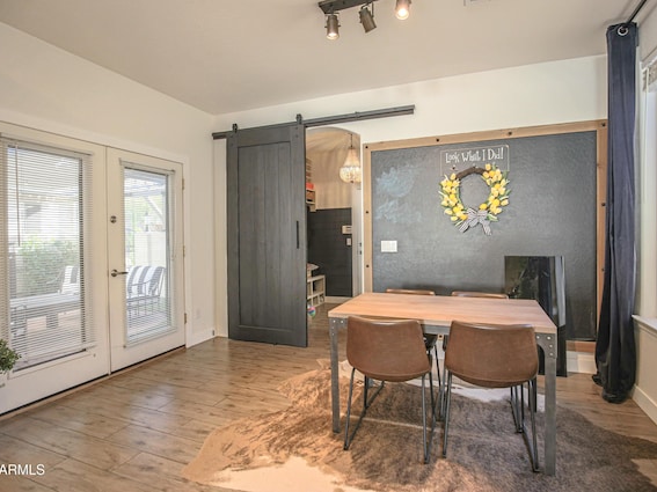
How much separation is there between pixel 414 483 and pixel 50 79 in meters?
3.95

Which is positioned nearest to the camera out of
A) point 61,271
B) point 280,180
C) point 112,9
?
point 112,9

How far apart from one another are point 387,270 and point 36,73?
11.7 ft

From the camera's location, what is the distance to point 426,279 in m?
3.64

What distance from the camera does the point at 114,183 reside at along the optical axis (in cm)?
337

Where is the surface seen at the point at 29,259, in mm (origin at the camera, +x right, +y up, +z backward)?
(-2363, -110, -2746)

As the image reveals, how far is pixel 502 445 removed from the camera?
6.88 feet

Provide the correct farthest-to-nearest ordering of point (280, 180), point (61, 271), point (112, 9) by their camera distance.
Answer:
point (280, 180) > point (61, 271) > point (112, 9)

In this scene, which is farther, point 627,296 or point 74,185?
point 74,185

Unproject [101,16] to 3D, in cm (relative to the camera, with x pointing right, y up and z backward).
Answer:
(-164, 166, -250)

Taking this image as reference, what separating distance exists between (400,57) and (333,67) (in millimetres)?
645

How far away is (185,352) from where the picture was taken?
4043 millimetres

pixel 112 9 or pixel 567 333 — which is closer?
pixel 112 9

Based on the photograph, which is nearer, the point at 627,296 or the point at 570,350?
the point at 627,296

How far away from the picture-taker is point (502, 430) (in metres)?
2.25

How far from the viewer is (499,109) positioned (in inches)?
133

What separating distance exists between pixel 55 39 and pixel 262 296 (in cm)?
308

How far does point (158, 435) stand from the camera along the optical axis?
232 cm

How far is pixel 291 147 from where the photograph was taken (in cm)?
409

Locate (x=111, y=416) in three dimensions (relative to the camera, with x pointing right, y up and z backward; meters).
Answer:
(-1.62, -1.27, -2.58)

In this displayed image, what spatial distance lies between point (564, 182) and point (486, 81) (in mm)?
1255

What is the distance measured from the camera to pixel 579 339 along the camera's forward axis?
124 inches

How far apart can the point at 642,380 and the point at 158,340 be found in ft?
14.6
